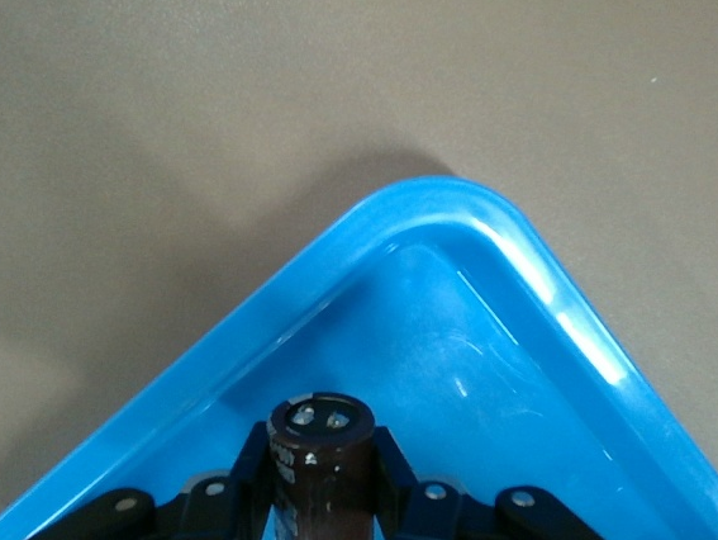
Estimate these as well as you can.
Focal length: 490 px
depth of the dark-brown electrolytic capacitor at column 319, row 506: 12.4 centimetres.
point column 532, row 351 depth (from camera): 17.9 centimetres.
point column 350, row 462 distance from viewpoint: 12.4 centimetres.
